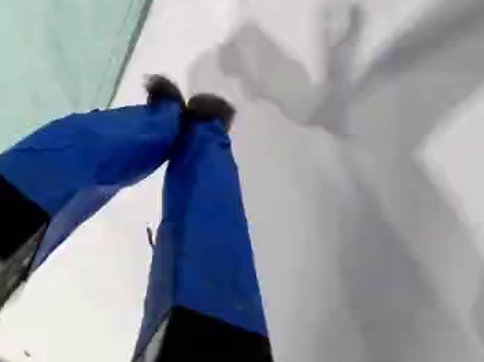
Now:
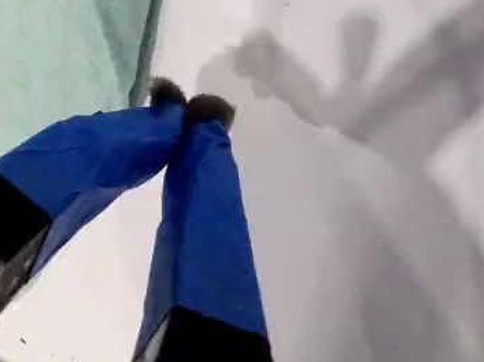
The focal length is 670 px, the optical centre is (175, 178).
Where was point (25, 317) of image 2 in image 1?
[26, 330]
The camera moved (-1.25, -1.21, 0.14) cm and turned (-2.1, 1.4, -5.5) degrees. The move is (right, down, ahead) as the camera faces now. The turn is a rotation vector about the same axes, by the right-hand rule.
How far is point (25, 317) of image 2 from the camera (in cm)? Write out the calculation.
Match in image 1: (26, 330)
Lens distortion: small
Without the rotation = (26, 330) rotated by (2.1, -1.4, 5.5) degrees = (-3, 290)
Shift in x = -3 - 25 = -28 px
Pixels from centre = -3 - 175 = -178 px
Depth = (focal length · move right - pixels from centre · move ahead) / shift = (670 · (-1.25) - (-178) · 0.14) / (-28) = (-837.5 - (-24.92)) / (-28) = -812.58 / (-28) = 29.0 cm
